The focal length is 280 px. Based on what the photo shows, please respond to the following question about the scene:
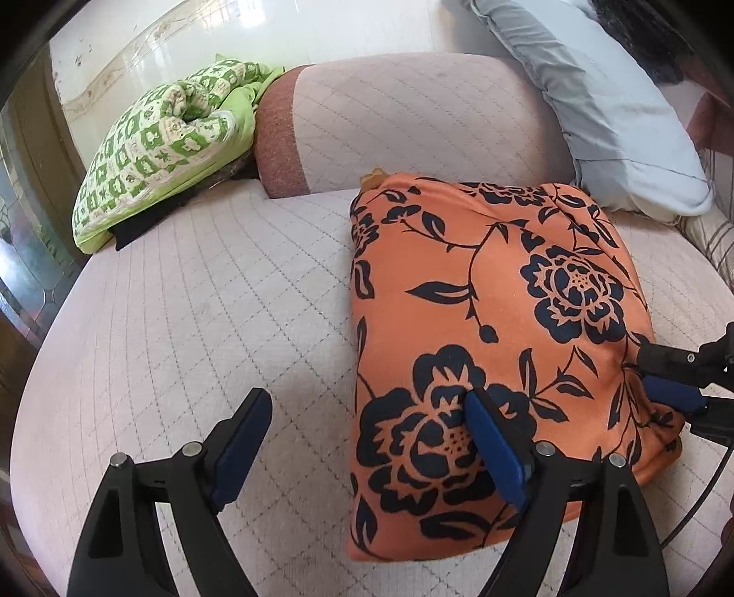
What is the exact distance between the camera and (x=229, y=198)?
16.57 inches

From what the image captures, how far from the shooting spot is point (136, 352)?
0.231 metres

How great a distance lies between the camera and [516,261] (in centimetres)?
14.8

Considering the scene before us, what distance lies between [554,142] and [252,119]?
47.4cm

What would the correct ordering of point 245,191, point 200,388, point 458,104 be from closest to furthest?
point 200,388 < point 458,104 < point 245,191

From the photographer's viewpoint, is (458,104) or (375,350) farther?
(458,104)

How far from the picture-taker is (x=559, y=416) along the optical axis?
102 mm

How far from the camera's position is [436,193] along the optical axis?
0.638 ft

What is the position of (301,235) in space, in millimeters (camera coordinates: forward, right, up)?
(315, -75, 93)

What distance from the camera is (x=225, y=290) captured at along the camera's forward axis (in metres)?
0.270

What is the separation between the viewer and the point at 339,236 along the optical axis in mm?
300

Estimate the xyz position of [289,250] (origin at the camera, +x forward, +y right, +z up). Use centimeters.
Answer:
(29.8, -8.3, 7.2)

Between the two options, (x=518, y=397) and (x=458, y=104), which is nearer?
(x=518, y=397)

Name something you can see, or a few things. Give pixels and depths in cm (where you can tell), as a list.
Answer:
- quilted sofa seat (192, 294): 27.6 cm
- green patterned cushion (169, 142): 25.1 cm
- pale blue pillow (610, 110)

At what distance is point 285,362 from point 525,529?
18.7cm

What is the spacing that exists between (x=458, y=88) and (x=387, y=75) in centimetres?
10.8

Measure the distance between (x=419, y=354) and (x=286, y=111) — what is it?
16.93 inches

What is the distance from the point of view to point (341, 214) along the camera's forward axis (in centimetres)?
33.6
